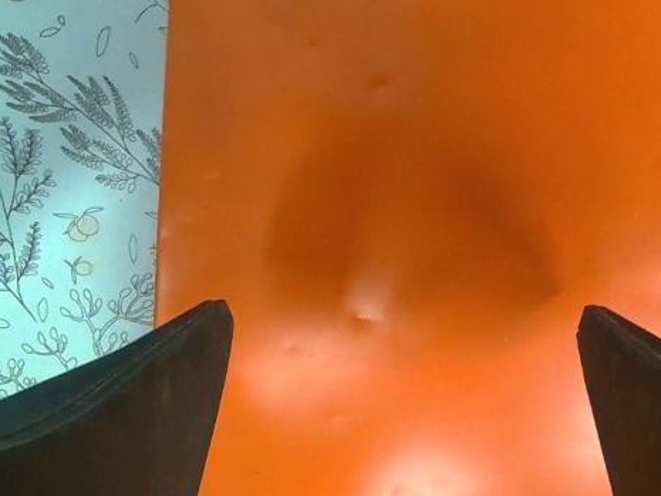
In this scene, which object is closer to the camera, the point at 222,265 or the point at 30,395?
the point at 30,395

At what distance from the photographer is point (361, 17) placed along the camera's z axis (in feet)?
0.441

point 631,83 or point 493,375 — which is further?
point 493,375

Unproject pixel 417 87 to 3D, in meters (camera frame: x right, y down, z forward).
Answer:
(0.020, -0.037, 0.138)

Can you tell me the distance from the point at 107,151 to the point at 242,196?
159 millimetres

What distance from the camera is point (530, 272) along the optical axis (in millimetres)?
147

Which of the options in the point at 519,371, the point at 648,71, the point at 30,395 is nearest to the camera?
the point at 30,395

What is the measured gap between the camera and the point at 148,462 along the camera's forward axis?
0.351 ft

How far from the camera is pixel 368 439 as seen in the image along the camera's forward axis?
0.166 m

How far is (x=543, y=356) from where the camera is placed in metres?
0.152

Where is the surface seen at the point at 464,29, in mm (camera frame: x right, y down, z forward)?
(30, -49, 133)

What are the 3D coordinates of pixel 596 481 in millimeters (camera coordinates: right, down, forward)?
(73, 64, 160)

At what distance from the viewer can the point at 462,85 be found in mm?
136

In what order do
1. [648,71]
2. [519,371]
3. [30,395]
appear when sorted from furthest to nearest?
[519,371], [648,71], [30,395]

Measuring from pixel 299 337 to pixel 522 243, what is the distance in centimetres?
6.1

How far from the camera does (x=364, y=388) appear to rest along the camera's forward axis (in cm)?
16.1

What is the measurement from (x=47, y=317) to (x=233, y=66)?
0.204 metres

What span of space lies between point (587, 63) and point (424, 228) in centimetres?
5.4

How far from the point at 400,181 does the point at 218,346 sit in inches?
2.21

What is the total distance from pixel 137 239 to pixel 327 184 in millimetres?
177

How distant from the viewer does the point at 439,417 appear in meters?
0.161

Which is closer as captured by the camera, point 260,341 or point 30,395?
point 30,395

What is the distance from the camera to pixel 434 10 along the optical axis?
0.434ft
